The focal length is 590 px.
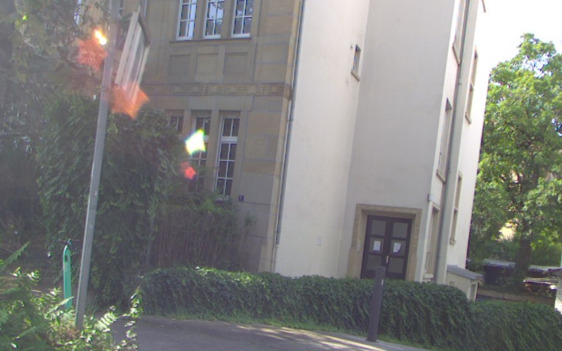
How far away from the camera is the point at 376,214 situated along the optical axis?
19773mm

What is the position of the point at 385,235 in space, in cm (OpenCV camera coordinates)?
(344, 192, 1971)

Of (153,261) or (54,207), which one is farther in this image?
(153,261)

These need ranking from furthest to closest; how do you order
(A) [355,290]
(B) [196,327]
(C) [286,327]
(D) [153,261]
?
(D) [153,261] → (A) [355,290] → (C) [286,327] → (B) [196,327]

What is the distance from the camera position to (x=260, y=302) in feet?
34.5

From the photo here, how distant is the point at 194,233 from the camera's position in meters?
13.9

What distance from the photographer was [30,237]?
46.6ft

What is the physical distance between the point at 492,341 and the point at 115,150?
438 inches

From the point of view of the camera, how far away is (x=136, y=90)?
19.5ft

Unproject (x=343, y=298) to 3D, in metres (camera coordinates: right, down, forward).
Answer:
(1.25, 2.38, 11.81)

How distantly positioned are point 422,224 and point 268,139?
6.69 m

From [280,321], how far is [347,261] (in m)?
9.62

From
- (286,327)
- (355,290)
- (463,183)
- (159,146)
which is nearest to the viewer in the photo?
(159,146)

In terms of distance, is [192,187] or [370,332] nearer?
[370,332]

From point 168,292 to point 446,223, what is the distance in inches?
545

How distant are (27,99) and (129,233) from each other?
13.3 ft

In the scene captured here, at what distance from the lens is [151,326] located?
8109mm

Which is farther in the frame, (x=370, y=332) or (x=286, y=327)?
(x=370, y=332)

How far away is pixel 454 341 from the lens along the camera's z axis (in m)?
14.1

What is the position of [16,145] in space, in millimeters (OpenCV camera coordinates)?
(-6260, -683, 13926)

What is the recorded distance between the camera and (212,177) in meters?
15.2

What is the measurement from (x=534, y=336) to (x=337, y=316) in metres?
7.50

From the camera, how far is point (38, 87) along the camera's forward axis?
11.8 metres
